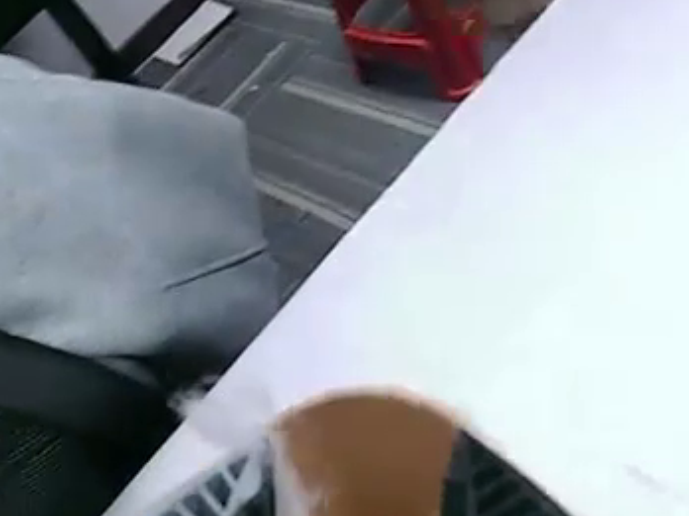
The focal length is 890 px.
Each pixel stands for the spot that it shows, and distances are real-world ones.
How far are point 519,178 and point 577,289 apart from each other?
8.6cm

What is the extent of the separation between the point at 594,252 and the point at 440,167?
0.389 feet

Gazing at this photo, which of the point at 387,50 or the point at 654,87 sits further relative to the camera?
the point at 387,50

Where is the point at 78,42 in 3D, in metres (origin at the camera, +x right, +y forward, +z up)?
(-0.613, 2.078, 0.495)

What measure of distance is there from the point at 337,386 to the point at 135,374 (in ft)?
0.403

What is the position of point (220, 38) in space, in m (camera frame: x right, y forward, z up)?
(-0.332, 2.426, 0.587)

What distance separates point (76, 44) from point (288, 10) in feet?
1.861

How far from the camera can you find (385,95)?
6.417 ft

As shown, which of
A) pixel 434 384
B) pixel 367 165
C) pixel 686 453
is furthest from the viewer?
pixel 367 165

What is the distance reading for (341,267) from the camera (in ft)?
1.702

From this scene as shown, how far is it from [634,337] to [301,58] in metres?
1.878

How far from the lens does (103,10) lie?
7.926 feet

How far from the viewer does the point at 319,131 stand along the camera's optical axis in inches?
77.85

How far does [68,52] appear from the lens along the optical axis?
7.331 ft

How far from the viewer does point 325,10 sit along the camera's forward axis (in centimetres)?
227.8

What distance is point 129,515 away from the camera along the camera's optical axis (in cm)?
47.6

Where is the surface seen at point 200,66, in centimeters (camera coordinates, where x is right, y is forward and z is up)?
(-37.9, 238.1, 50.5)

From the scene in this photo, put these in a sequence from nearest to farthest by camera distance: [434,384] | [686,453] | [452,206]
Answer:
1. [686,453]
2. [434,384]
3. [452,206]

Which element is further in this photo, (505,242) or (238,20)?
(238,20)

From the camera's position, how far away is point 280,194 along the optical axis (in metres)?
1.894

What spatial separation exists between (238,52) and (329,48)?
0.299 meters

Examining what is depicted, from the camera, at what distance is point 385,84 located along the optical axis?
6.501 ft

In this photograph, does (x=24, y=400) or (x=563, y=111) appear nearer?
(x=24, y=400)
